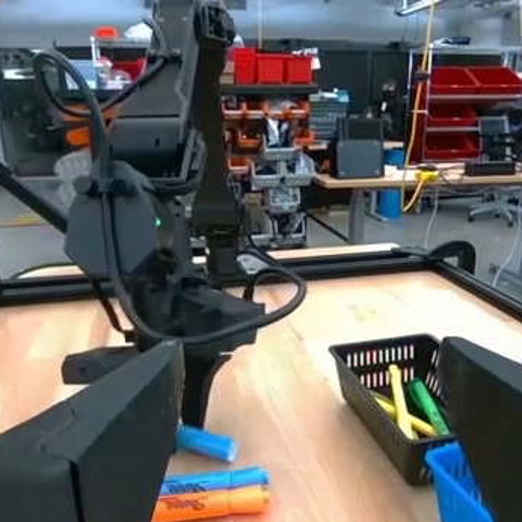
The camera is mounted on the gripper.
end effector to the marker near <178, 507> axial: 167 millimetres
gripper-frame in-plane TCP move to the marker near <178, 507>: Left: 69 millimetres, down: 219 millimetres
